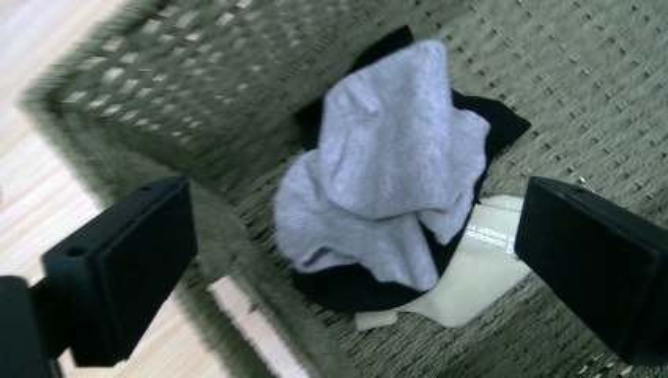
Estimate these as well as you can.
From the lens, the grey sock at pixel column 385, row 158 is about 0.15 meters away.
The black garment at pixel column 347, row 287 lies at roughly 0.18 meters from the camera.
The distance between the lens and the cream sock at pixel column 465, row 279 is 0.20 meters.
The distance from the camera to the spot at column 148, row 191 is 0.08 meters.
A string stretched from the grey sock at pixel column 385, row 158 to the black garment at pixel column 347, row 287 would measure 0.07 meters.
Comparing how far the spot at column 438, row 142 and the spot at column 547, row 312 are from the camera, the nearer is the spot at column 438, row 142.
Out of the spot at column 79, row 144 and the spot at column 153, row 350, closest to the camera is the spot at column 79, row 144.
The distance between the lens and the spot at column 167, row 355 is 0.23 meters.
